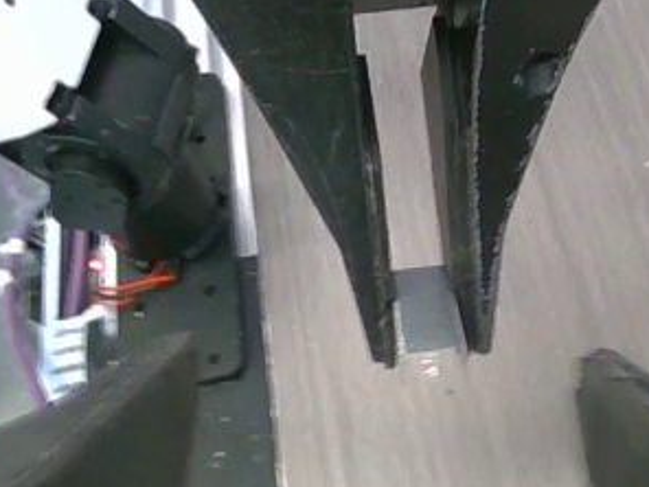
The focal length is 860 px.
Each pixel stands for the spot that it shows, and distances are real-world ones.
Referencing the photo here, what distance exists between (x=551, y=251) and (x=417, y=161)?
94 mm

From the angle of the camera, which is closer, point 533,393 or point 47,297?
point 533,393

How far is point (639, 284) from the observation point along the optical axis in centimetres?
41.0

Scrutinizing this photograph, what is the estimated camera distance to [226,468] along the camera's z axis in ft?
1.405

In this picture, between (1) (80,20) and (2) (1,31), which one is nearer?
(2) (1,31)

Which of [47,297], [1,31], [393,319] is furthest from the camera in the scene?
[47,297]

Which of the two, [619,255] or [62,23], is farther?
[619,255]

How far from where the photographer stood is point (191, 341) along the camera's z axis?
45.9 cm

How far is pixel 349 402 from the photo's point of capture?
42.5 centimetres

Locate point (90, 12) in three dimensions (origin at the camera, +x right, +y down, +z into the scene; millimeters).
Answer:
(-96, -95, 365)

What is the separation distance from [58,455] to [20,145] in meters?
0.307

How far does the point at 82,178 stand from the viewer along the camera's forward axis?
37.9 centimetres

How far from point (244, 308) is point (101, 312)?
0.084 metres

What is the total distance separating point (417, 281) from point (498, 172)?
3.9cm

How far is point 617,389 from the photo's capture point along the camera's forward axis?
4.58 inches

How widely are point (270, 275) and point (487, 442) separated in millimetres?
149

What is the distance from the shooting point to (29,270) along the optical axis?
1.706 feet

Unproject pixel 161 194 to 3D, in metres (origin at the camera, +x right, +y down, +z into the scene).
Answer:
(-0.074, -0.023, 0.403)

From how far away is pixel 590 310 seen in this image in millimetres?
412

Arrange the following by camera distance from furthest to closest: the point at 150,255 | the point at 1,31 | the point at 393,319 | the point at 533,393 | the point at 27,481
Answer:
the point at 150,255 > the point at 533,393 > the point at 1,31 > the point at 393,319 > the point at 27,481

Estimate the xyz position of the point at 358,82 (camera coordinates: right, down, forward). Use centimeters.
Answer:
(0.6, -2.6, 13.7)

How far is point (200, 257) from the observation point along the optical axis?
0.476 meters

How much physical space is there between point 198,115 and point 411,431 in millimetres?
234
